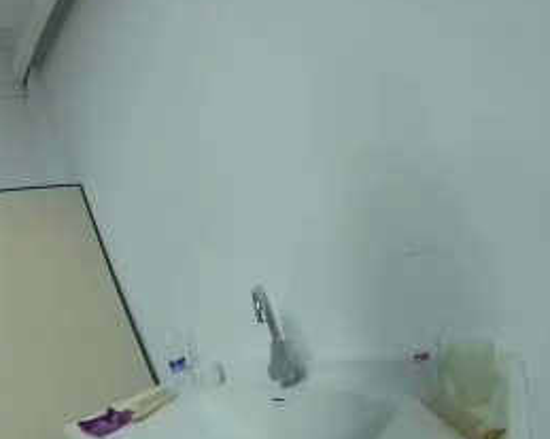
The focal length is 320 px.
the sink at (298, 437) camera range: 62.2 cm
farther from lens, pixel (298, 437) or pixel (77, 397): pixel (77, 397)
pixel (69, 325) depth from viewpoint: 109.3 cm
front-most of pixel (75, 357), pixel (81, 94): pixel (75, 357)
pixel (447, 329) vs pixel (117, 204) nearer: pixel (447, 329)
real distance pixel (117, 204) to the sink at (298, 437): 114.1 cm
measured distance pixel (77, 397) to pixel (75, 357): 16.7 cm
